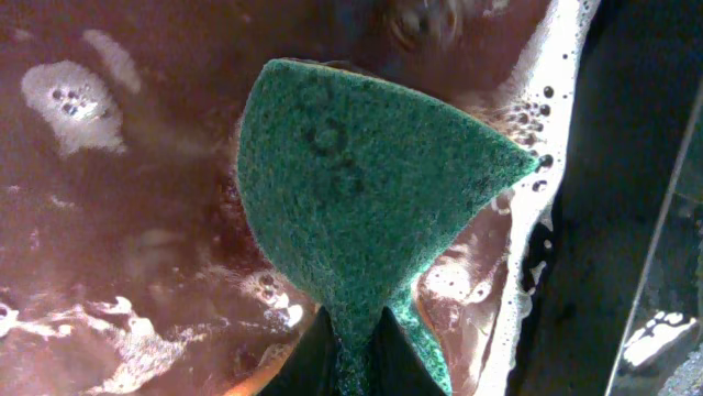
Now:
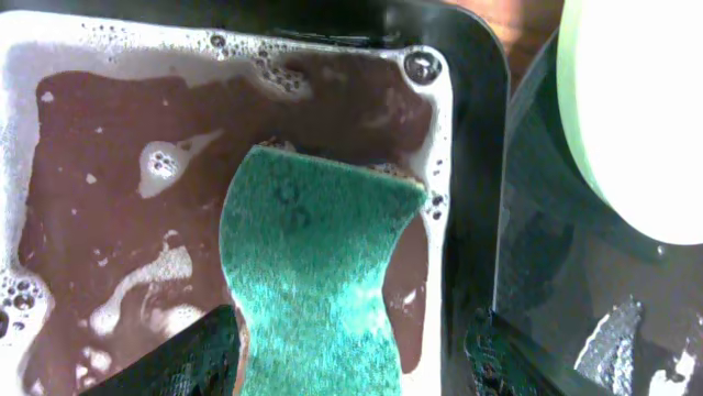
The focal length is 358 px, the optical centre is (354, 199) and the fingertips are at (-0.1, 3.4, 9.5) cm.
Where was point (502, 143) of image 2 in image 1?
[684, 75]
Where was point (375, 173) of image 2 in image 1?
[462, 111]
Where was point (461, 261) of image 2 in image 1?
[564, 252]
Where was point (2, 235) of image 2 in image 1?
out of view
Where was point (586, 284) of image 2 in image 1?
out of view
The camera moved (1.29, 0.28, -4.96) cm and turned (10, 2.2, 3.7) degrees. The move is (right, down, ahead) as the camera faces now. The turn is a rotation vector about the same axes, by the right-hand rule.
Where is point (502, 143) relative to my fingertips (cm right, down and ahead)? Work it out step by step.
Same point in image 1: (684, 75)
Lens distortion: small
With the camera's turn undone = (684, 75) rotated by (-10, -2.2, -3.7) degrees = (639, 126)
Shift in x = 639 - 502 = 137 px
Pixels from centre = 639 - 354 = 285 px
Depth = (focal length · move right - pixels from centre · move ahead) / shift = (358 · 1.29 - 285 · (-4.96)) / 137 = (461.82 - (-1413.6)) / 137 = 1875.42 / 137 = 13.7 cm
Right of the camera = (x - centre x) · depth / focal length = (502 - 354) · 13.7 / 358 = 5.7 cm
Down from the camera = (y - centre y) · depth / focal length = (143 - 199) · 13.7 / 358 = -2.1 cm
Offset = (right, down, depth) - fingertips = (5.7, -2.1, 13.7) - (-0.1, 3.4, 9.5) = (5.8, -5.5, 4.2) cm
Would the fingertips close on that exact spot? no
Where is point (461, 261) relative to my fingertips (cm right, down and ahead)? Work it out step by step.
Same point in image 1: (564, 252)
Lens distortion: small
With the camera's turn undone = (564, 252) rotated by (-10, -2.2, -3.7) degrees = (559, 302)
Shift in x = 559 - 461 = 98 px
Pixels from centre = 559 - 354 = 205 px
Depth = (focal length · move right - pixels from centre · move ahead) / shift = (358 · 1.29 - 205 · (-4.96)) / 98 = (461.82 - (-1016.8)) / 98 = 1478.62 / 98 = 15.1 cm
Right of the camera = (x - centre x) · depth / focal length = (461 - 354) · 15.1 / 358 = 4.5 cm
Down from the camera = (y - centre y) · depth / focal length = (261 - 199) · 15.1 / 358 = 2.6 cm
Offset = (right, down, depth) - fingertips = (4.5, 2.6, 15.1) - (-0.1, 3.4, 9.5) = (4.6, -0.8, 5.6) cm
Would the fingertips close on that exact spot? no
